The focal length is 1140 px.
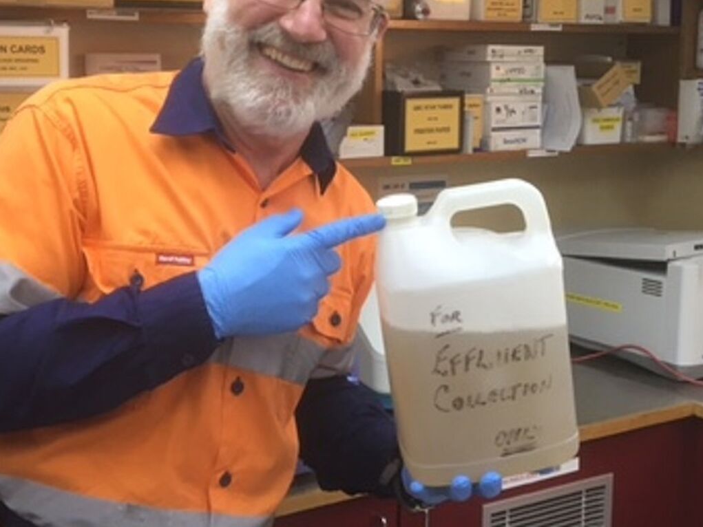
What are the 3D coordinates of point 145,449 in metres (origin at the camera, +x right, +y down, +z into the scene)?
(-0.25, 0.22, 1.38)

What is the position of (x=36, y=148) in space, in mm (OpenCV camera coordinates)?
(-361, -131, 1312)

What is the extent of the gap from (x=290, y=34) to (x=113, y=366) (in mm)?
455

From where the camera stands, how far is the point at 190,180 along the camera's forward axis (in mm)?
1413

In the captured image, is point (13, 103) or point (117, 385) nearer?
point (117, 385)

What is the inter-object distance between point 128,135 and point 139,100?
77 mm

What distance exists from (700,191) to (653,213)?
7.9 inches

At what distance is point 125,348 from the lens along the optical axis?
122 centimetres

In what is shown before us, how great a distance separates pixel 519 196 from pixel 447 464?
35cm

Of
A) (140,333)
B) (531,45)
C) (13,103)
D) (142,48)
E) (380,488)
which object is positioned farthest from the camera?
(531,45)

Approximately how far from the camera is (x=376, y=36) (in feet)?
4.94

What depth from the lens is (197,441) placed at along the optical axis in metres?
1.40

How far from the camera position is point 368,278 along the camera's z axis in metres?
1.61

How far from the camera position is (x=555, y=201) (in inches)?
136

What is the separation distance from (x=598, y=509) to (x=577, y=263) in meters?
0.68

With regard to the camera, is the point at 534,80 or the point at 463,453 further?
the point at 534,80

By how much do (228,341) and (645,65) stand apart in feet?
7.83

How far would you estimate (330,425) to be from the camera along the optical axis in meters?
1.66

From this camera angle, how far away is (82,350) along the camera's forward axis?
4.01 ft

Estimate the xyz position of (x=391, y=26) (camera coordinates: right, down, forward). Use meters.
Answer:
(0.10, -0.57, 2.73)

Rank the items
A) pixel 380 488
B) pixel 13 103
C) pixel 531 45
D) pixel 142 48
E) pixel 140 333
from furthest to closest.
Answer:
pixel 531 45 → pixel 142 48 → pixel 13 103 → pixel 380 488 → pixel 140 333

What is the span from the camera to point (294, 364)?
4.91ft
